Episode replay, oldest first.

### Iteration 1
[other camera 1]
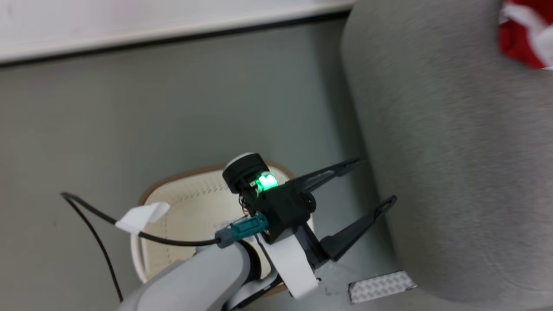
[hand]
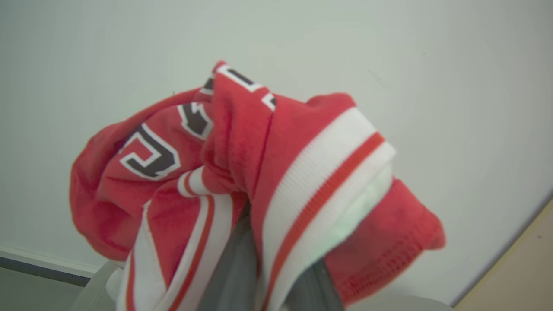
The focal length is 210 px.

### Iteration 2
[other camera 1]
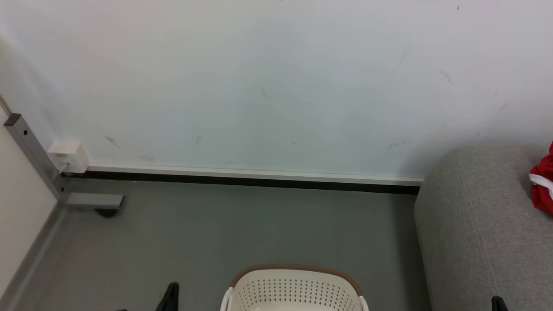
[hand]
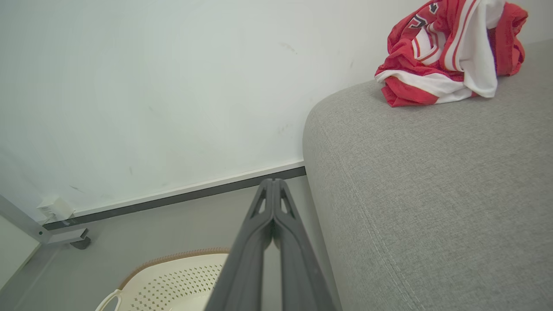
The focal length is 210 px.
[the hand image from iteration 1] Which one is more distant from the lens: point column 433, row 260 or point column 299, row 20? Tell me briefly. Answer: It would be point column 433, row 260.
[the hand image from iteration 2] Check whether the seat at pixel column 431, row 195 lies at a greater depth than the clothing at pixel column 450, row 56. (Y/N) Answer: N
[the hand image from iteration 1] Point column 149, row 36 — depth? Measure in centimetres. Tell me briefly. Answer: Its depth is about 37 centimeters.
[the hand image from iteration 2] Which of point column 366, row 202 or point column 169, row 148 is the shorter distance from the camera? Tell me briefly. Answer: Should be point column 366, row 202.
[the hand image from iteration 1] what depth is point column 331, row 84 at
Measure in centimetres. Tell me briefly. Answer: It's about 46 centimeters away.
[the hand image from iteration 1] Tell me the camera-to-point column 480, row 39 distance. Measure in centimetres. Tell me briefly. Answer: About 47 centimeters.
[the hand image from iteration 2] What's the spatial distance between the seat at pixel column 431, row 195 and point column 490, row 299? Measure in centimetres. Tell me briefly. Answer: It comes to 9 centimeters.
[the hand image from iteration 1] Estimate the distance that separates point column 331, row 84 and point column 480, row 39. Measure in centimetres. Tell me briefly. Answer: Close to 37 centimeters.
